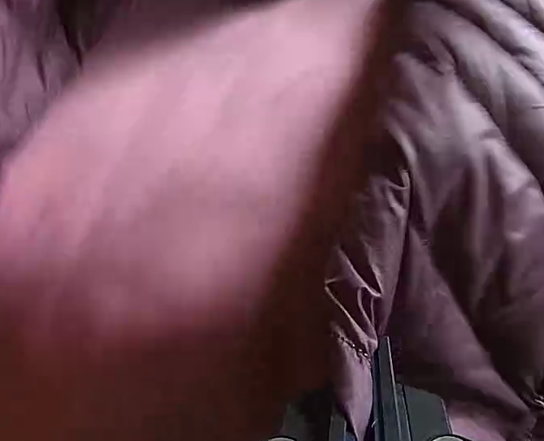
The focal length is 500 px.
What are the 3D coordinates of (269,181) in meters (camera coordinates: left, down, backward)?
(0.001, -0.011, -0.147)

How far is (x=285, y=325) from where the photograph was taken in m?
0.130

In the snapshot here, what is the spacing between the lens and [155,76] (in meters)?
0.150

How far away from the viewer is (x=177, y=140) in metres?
0.143

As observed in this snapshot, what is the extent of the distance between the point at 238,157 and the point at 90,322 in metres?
0.064

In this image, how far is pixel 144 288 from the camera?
0.401ft

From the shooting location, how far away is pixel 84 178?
0.128 m

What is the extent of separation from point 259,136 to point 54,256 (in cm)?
7.1

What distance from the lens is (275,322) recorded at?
13.0 cm

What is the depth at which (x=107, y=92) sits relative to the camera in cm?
14.2

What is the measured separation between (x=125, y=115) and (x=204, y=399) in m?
0.081

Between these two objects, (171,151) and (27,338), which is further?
(171,151)

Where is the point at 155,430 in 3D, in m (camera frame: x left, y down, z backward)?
(0.029, 0.048, -0.109)

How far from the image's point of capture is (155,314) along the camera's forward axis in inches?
4.75

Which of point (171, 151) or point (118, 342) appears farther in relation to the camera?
point (171, 151)

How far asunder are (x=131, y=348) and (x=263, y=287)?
3.8 cm

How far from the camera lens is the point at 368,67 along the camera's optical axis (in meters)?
0.189

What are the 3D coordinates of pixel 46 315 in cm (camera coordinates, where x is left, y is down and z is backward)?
(5.6, 2.2, -11.3)

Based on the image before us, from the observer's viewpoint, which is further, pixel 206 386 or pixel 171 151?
pixel 171 151

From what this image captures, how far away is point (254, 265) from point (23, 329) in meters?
0.063

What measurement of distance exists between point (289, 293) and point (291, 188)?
32 mm
